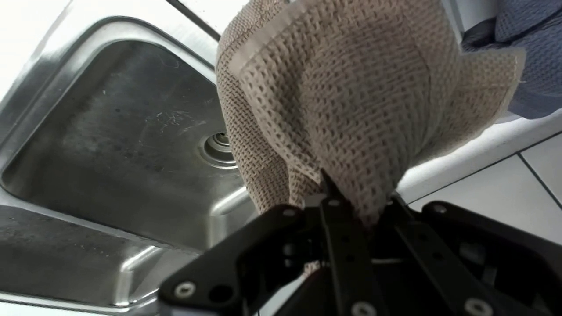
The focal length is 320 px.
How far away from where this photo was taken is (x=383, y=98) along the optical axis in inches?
5.18

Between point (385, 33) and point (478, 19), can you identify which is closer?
point (385, 33)

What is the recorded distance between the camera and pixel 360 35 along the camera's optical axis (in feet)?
0.444

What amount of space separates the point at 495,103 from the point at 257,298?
132mm

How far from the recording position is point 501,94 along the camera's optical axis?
144mm

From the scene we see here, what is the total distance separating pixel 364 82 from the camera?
0.132m

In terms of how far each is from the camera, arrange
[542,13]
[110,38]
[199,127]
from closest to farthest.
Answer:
1. [542,13]
2. [110,38]
3. [199,127]

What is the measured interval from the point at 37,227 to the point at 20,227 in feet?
0.113

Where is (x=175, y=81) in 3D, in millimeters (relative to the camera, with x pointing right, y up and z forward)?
(-161, 115, 484)

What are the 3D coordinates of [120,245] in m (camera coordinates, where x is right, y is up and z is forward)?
(-0.437, -0.235, 0.865)

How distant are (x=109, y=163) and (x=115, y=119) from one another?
0.113m

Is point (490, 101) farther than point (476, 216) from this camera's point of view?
Yes

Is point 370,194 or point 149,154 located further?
point 149,154

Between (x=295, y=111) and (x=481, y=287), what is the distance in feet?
0.314

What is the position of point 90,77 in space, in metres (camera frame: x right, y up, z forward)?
(-0.272, 0.114, 0.456)

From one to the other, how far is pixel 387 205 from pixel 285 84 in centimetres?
6.6

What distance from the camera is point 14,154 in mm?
407

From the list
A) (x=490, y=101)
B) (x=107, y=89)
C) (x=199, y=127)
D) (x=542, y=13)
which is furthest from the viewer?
(x=199, y=127)

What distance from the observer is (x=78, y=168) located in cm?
58.1

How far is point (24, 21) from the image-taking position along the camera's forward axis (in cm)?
29.2

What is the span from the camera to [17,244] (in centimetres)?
78.6

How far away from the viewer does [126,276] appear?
3.029 ft

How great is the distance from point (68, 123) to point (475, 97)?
580 mm
